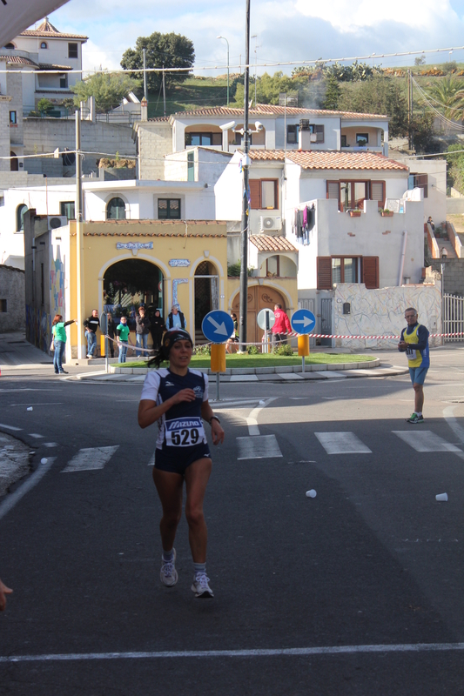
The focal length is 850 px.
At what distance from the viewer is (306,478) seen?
9469mm

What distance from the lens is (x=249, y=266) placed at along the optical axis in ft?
129

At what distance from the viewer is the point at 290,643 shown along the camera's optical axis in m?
4.80

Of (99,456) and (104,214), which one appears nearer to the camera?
(99,456)

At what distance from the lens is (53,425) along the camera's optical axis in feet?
47.6

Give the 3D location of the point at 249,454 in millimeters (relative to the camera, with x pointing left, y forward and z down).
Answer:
(-230, 11180, 1407)

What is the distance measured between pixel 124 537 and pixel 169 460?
6.05 feet

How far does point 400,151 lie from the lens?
69.8 meters

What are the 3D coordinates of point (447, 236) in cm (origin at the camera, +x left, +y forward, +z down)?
(-1287, 5072, -670)

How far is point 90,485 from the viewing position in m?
9.62

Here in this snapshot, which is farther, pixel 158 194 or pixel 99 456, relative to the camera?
pixel 158 194

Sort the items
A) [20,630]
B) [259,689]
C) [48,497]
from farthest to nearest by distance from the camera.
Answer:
1. [48,497]
2. [20,630]
3. [259,689]

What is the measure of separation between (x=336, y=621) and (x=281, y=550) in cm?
161

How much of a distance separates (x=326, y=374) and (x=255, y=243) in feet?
58.9

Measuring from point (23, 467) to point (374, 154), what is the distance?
39.7 m

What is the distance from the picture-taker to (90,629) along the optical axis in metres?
5.11

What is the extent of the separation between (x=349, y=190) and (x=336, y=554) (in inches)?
1477

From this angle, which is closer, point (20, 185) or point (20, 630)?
point (20, 630)

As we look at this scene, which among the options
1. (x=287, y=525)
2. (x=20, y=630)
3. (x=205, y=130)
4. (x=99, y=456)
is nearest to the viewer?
(x=20, y=630)

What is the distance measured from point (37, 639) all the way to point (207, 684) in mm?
1229

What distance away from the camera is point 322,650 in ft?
15.4

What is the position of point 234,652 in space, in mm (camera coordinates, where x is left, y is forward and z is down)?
(-14, 4676, 1684)

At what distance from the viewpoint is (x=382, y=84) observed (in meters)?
77.6
